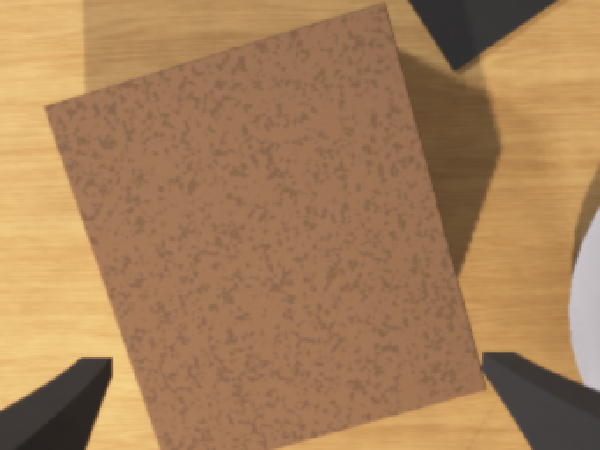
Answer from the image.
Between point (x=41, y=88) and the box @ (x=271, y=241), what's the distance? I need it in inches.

roughly 6.1in

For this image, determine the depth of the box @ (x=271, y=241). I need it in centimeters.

roughly 26.5cm

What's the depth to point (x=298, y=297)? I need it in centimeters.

roughly 27.0cm

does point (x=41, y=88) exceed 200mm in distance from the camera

yes

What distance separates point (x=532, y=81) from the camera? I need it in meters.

roughly 0.333m

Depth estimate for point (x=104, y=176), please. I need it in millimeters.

roughly 253mm

